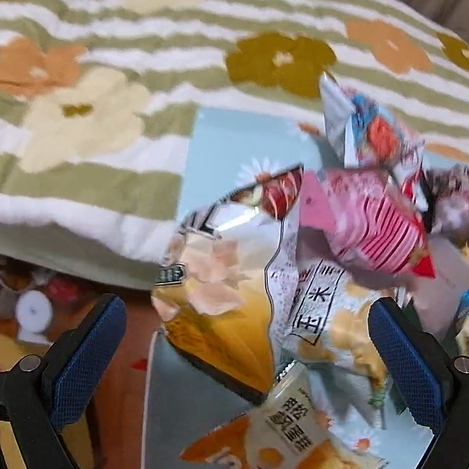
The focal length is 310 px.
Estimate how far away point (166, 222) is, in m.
0.45
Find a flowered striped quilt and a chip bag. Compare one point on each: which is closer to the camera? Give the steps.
Flowered striped quilt: at (51, 97), depth ~ 49.1 cm
Chip bag: at (227, 281), depth ~ 15.9 cm
Compare the depths: 15.9 < 49.1
Answer: chip bag
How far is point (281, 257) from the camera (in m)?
0.18
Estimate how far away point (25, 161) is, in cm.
41.9
